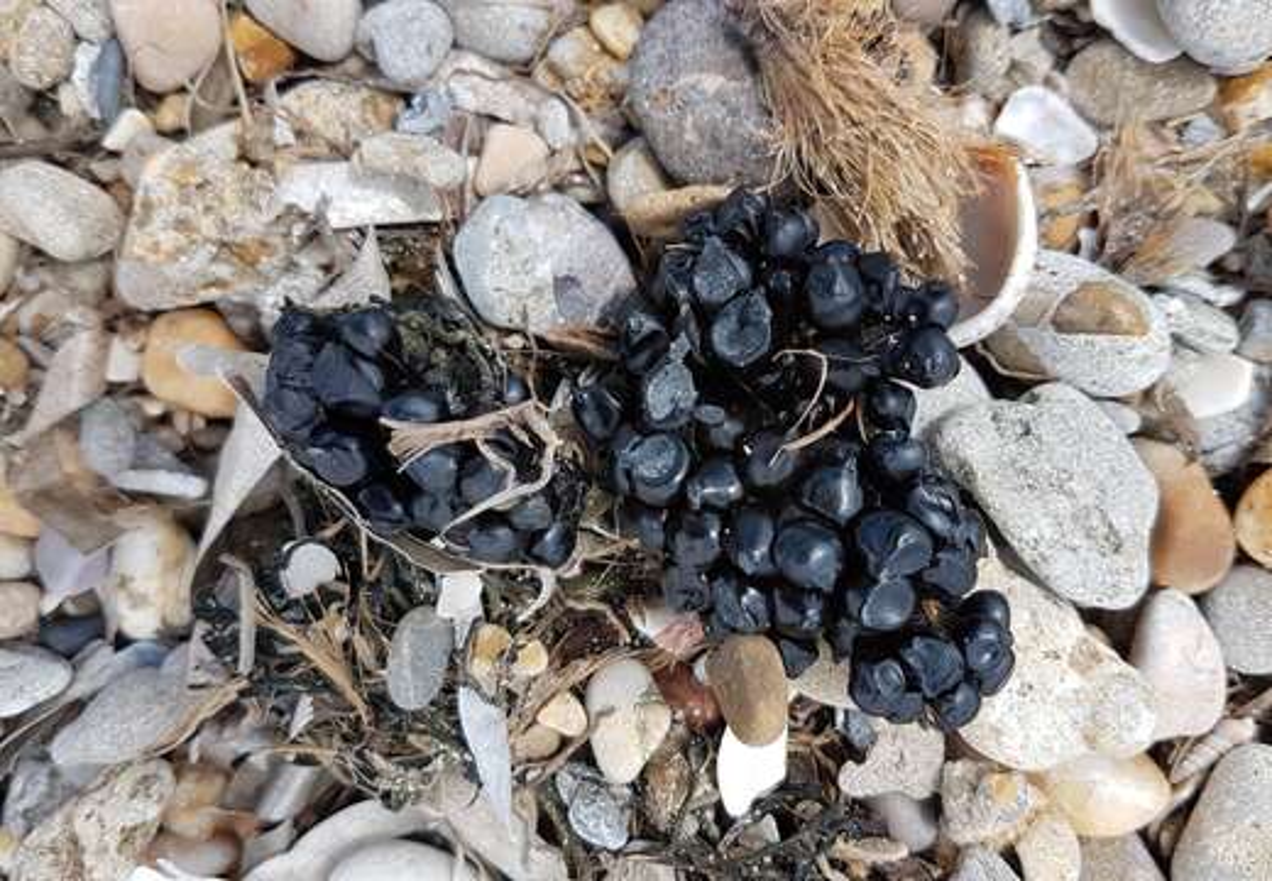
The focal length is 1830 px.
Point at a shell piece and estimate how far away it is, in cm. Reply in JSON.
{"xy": [996, 248], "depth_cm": 34.4}
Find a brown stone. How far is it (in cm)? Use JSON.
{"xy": [1187, 522], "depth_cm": 35.4}
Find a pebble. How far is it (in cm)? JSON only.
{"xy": [1057, 490], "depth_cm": 33.8}
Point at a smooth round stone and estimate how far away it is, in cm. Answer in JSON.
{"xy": [1057, 688], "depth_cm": 34.0}
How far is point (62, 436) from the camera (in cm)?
34.3
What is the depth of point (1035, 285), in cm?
35.3
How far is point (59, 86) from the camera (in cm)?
34.5
